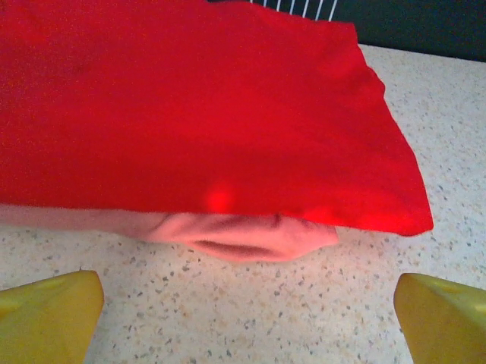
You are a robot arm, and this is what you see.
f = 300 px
Input: How far would my fingertips travel in a straight line to get to the dusty-pink t-shirt located at (243, 235)?
[A] 0.041 m
[B] 0.107 m
[C] 0.025 m
[D] 0.066 m
Output: D
